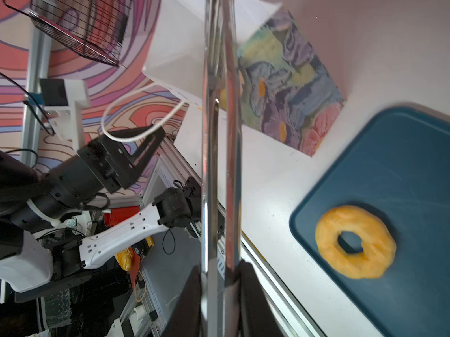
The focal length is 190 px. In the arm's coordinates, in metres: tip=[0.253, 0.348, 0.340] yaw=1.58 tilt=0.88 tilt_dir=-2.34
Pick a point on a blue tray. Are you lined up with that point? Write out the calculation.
Blue tray: pixel (416, 170)
Where the gripper would land if lowered vertically: (336, 216)
Gap right in the picture ~ 0.101 m
Gap up in the picture ~ 0.069 m
Picture right, in the arm's axes = (cos(yaw), sin(yaw)) = (cos(1.58), sin(1.58)) = (-0.009, 1.000)
Picture up, in the arm's axes = (-sin(yaw), cos(yaw)) = (-1.000, -0.009)
Move = gap right * picture right + gap up * picture up = 0.101 * (-0.009, 1.000) + 0.069 * (-1.000, -0.009) = (-0.070, 0.100) m
New position = tip + move = (0.253, 0.348) + (-0.070, 0.100) = (0.183, 0.448) m
Distance to move = sqrt((-0.070)**2 + 0.100**2) = 0.122 m
Lined up (within 0.02 m)? 0.122 >= 0.02, so no
